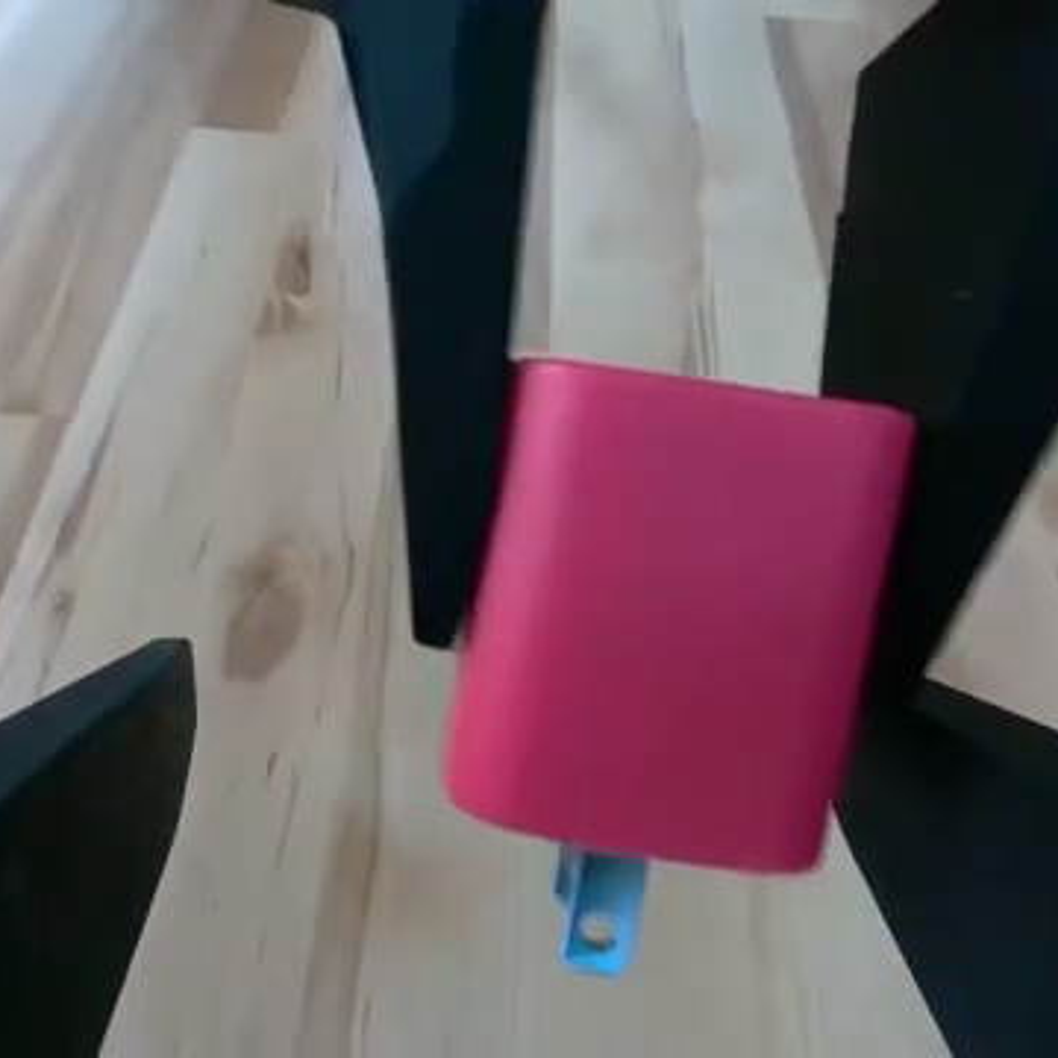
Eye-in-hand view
gripper aperture needed for the red-pink charger block (cm)?
3.0 cm.
